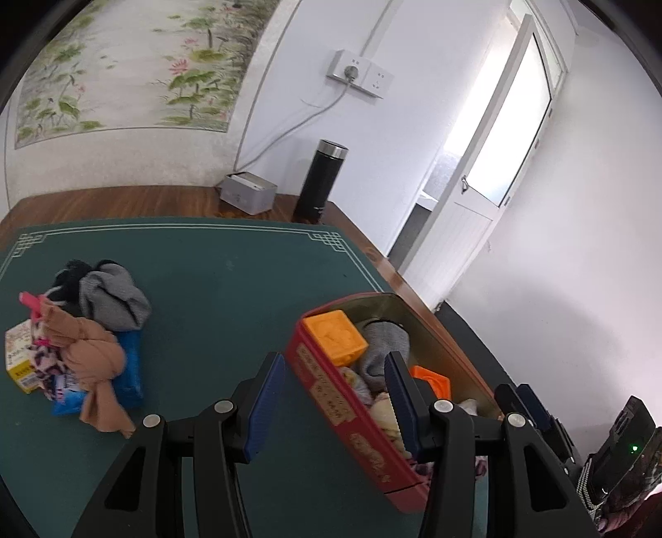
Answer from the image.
Quick one: depth of the point at (499, 340)? I need it in centimetres. Reply in plain English.
=> The distance from the camera to the point at (499, 340) is 137.7 cm.
Please report the distance between the lens and the point at (336, 222). I need it in centimetres. Reply in plain English.
=> Measured from the camera, the point at (336, 222) is 63.8 cm away.
How far is the point at (499, 340) away from the point at (499, 330)? I need it in centimetres. Reply in plain English.
=> The point at (499, 330) lies at a distance from the point at (499, 340) of about 6.9 cm.
Under 300 cm from the camera, the point at (509, 363)? (yes/no)
=> Yes
I need to know if the point at (499, 330) is closer than 300 cm to the camera. (yes/no)
=> Yes
the point at (550, 234) vs the point at (195, 297), which is further away
Reply in plain English.
=> Looking at the point at (550, 234) and the point at (195, 297), the one further back is the point at (550, 234).
